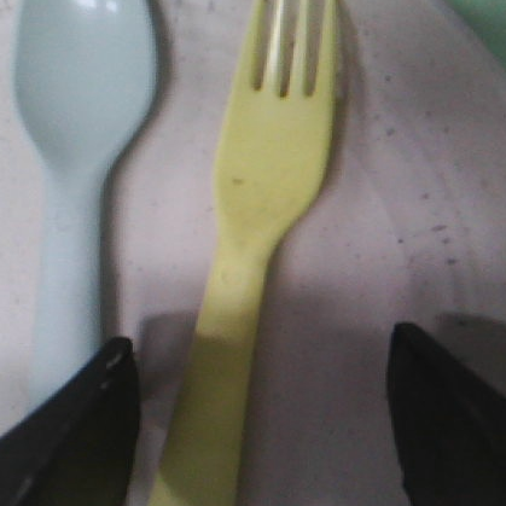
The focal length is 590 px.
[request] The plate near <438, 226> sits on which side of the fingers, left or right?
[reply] right
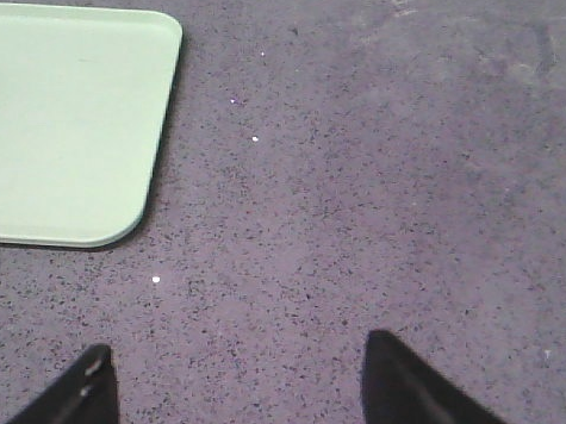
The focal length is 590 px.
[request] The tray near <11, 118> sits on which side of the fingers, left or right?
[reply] left
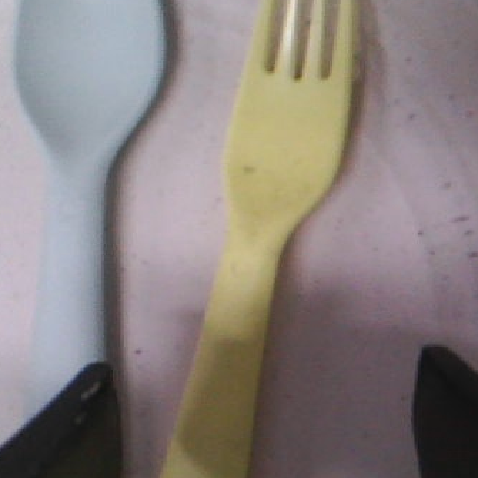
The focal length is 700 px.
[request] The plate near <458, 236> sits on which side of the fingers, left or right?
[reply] right
